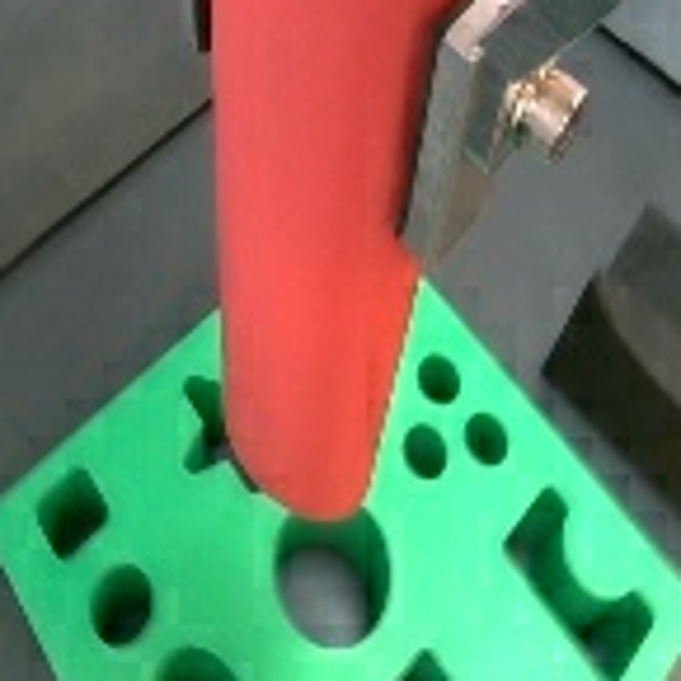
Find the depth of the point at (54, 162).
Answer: 428 mm
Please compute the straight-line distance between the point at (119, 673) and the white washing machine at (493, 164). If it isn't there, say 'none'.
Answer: none
